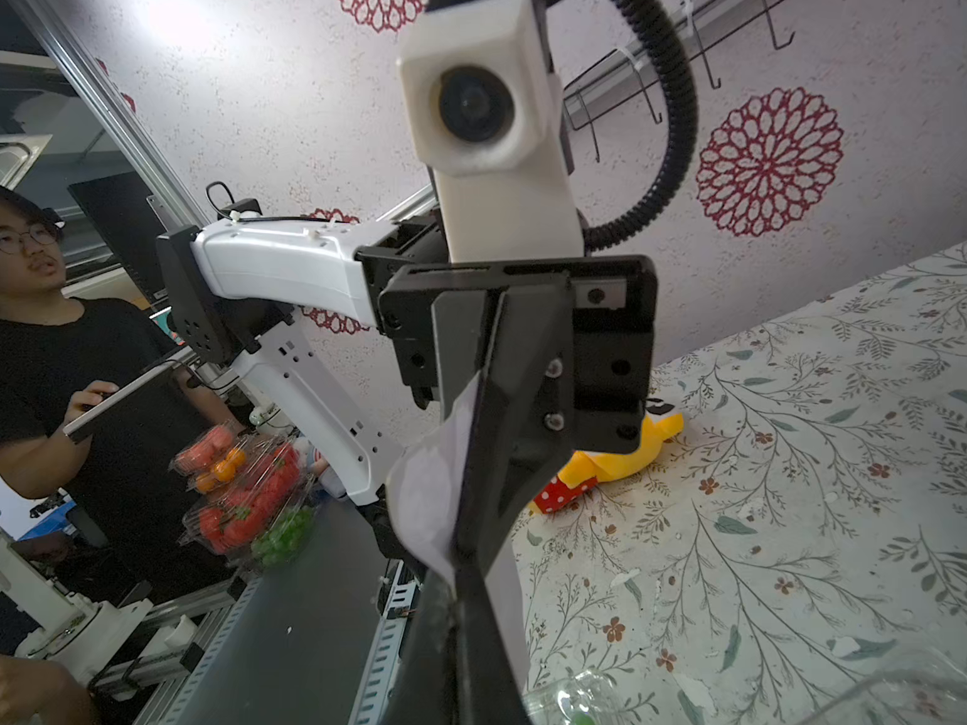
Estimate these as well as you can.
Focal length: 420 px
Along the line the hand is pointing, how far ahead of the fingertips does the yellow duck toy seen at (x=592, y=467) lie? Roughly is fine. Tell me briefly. Roughly 12 in.
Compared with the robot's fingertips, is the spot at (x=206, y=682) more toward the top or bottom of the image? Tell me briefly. The spot at (x=206, y=682) is closer to the bottom edge than the robot's fingertips.
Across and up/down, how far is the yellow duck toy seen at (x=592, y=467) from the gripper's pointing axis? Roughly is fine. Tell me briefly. Shift 6 in right and 9 in down.
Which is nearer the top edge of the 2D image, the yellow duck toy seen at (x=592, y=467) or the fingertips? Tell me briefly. The yellow duck toy seen at (x=592, y=467) is closer to the top edge than the fingertips.
